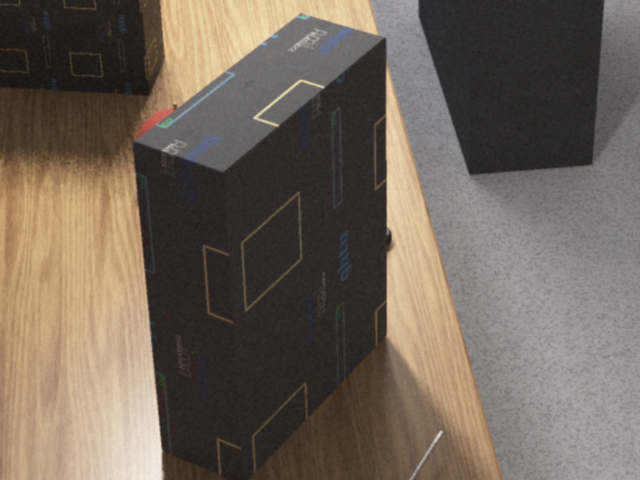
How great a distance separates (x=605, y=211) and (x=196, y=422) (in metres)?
1.818

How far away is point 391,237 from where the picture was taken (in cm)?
126.8

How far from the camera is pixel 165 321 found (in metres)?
1.042

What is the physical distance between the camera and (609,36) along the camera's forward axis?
127.64 inches

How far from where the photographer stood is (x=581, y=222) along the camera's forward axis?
2.795 m

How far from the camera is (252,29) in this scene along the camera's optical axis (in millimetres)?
1513

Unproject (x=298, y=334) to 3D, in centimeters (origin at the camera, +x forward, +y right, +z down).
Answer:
(108.2, -1.2, 5.4)

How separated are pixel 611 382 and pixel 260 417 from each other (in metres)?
1.487

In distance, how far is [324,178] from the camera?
1051 millimetres

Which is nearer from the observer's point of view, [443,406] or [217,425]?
[217,425]

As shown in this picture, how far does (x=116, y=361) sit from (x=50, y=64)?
0.337 meters

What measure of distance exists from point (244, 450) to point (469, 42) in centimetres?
179.1

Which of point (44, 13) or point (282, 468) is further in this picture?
point (44, 13)

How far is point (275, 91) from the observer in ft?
3.342

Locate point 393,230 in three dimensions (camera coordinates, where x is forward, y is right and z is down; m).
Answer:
(1.283, 0.050, -0.006)

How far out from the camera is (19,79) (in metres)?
1.441
